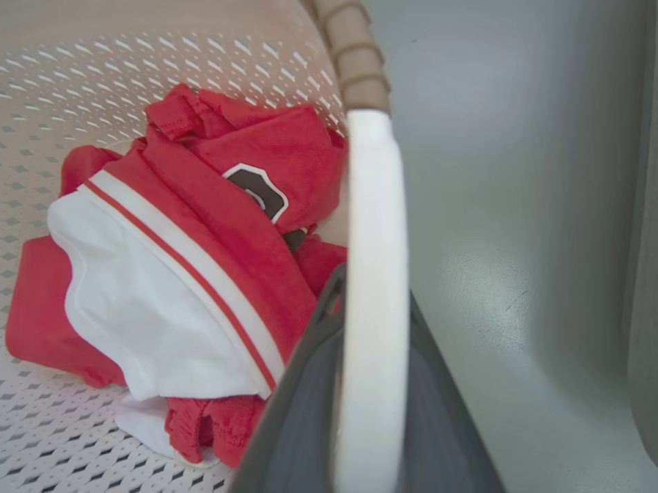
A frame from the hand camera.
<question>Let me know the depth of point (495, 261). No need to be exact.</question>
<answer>About 8 in</answer>
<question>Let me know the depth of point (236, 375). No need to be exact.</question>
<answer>About 6 in</answer>
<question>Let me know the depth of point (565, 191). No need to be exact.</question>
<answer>About 7 in</answer>
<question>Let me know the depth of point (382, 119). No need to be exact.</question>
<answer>About 3 in</answer>
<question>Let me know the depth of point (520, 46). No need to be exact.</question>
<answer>About 7 in</answer>
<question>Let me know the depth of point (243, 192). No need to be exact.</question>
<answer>About 7 in</answer>
